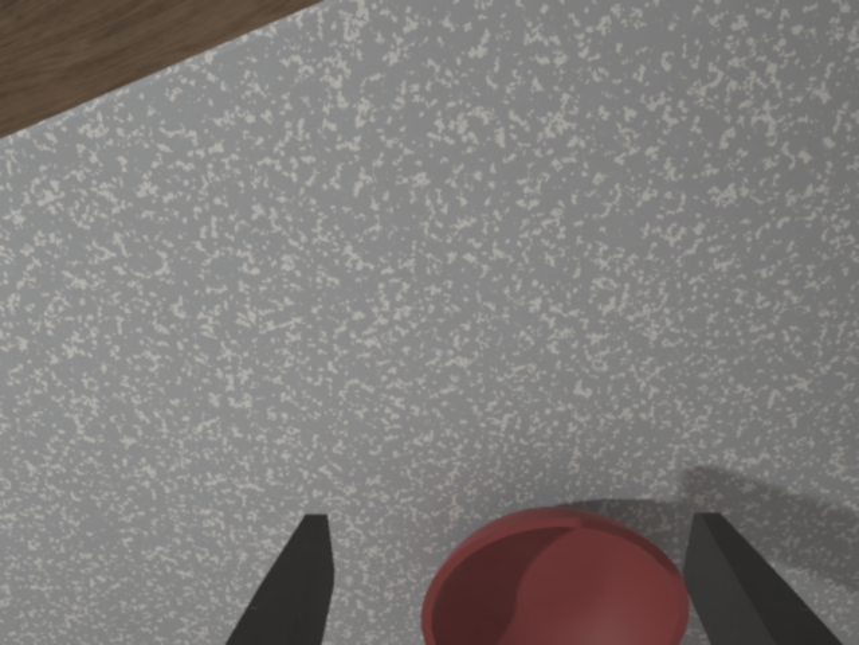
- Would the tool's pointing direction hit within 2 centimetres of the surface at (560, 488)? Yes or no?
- No
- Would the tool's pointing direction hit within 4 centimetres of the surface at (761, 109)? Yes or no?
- No
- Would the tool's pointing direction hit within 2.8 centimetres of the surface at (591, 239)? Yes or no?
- No
